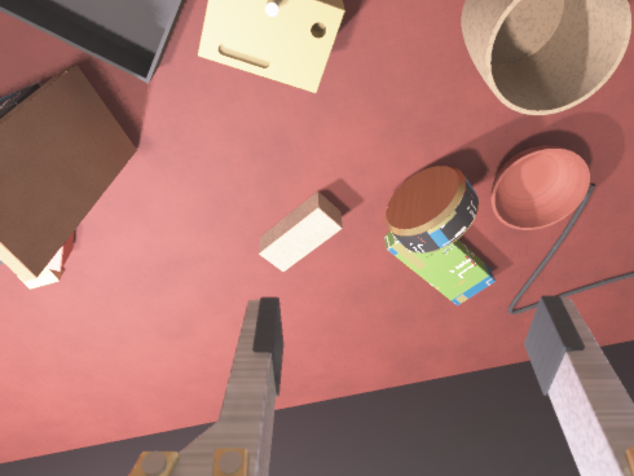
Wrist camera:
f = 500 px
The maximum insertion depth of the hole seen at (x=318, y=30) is 0.015 m.
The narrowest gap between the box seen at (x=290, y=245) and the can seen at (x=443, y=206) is 0.044 m.
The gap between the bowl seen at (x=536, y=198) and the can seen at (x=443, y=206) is 0.020 m.
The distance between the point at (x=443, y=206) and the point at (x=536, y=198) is 0.141 m.
